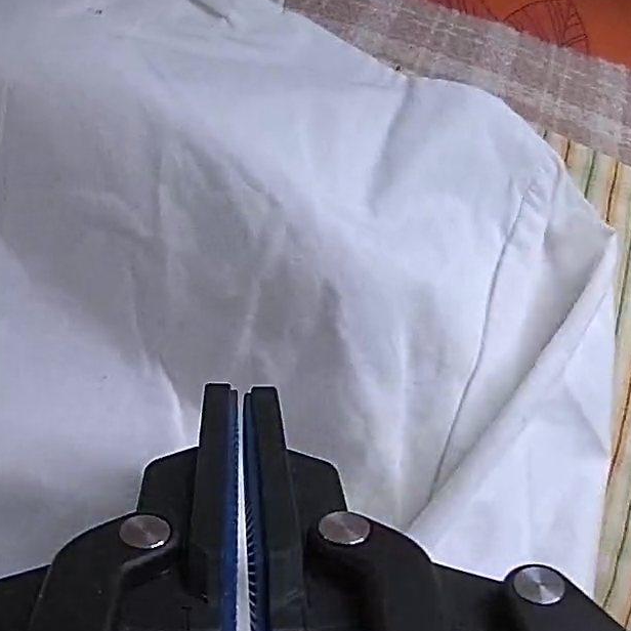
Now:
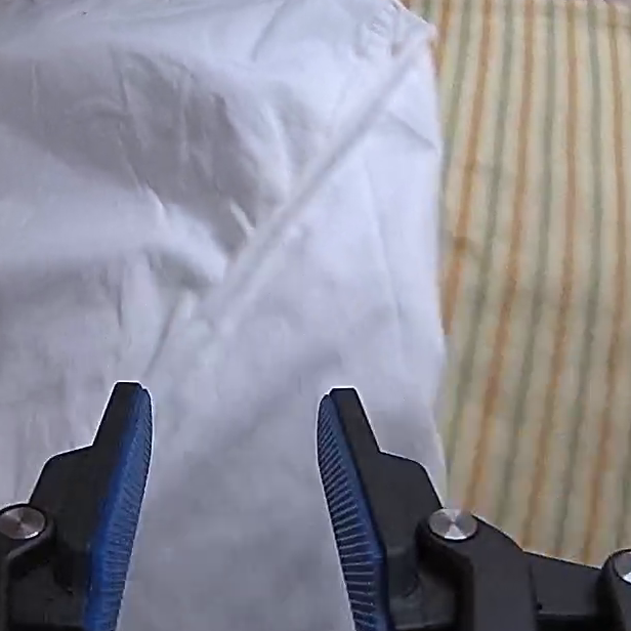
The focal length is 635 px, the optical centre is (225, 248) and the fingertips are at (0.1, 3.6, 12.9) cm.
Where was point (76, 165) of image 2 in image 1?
[42, 281]
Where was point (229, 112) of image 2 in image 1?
[344, 320]
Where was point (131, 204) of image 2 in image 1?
[130, 390]
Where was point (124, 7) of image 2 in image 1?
[161, 20]
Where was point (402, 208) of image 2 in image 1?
[564, 544]
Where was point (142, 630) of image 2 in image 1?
out of view
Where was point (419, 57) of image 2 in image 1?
[606, 296]
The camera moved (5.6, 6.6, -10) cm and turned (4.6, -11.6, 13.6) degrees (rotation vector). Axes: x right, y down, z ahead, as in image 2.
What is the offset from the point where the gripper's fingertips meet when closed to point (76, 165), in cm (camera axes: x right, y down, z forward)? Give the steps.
In image 1: (42, 281)
Lens distortion: small
Without the rotation = (42, 281) rotated by (-4.6, 11.6, -13.6) degrees = (191, 356)
Parallax in y = 356 - 165 = 191 px
Pixels from centre = 356 - 248 = 108 px
Depth = (focal length * move down - pixels from centre * move ahead) / parallax = (635 * 6.6 - 108 * (-10)) / 191 = (4191 - (-1080)) / 191 = 5271 / 191 = 27.6 cm
Right of the camera: about -6.6 cm
Down from the camera: about -3.7 cm
Offset = (right, down, depth) - fingertips = (-6.6, -3.7, 27.6) - (0.1, 3.6, 12.9) = (-6.7, -7.3, 14.7) cm
Between the fingers? no
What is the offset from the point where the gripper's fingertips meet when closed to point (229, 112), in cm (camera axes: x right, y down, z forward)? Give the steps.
In image 1: (344, 320)
Lens distortion: small
Without the rotation = (344, 320) rotated by (-4.6, 11.6, -13.6) degrees = (507, 330)
Parallax in x = 507 - 229 = 278 px
Pixels from centre = 507 - 225 = 282 px
Depth = (focal length * move right - pixels from centre * move ahead) / parallax = (635 * 5.6 - 282 * (-10)) / 278 = (3556 - (-2820)) / 278 = 6376 / 278 = 22.9 cm
Right of the camera = (x - centre x) * depth / focal length = (229 - 225) * 22.9 / 635 = 0.1 cm
Down from the camera = (y - centre y) * depth / focal length = (112 - 248) * 22.9 / 635 = -4.9 cm
Offset = (right, down, depth) - fingertips = (0.1, -4.9, 22.9) - (0.1, 3.6, 12.9) = (0.0, -8.5, 10.0) cm
Between the fingers? no
